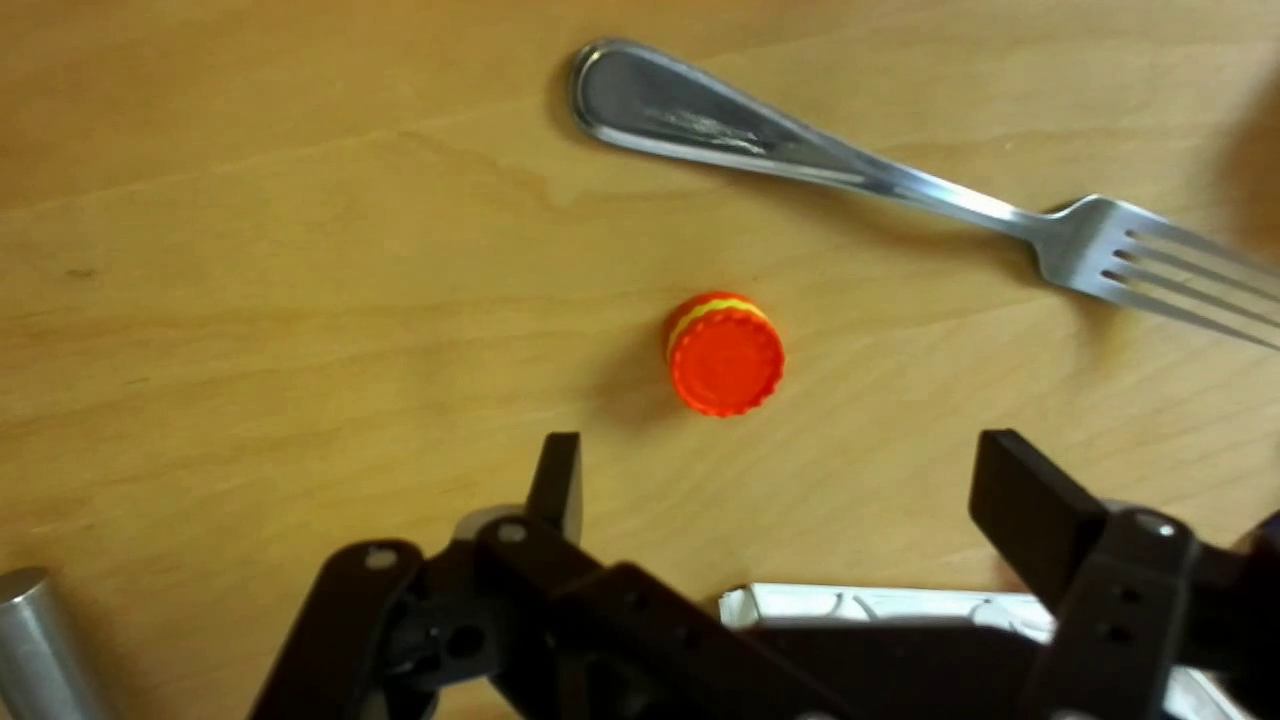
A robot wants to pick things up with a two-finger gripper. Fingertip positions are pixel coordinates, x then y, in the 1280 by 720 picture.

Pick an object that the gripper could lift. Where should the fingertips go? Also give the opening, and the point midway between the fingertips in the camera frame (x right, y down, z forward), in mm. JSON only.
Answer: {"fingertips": [[635, 387], [803, 306]], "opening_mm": 53, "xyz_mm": [21, -5, 210]}

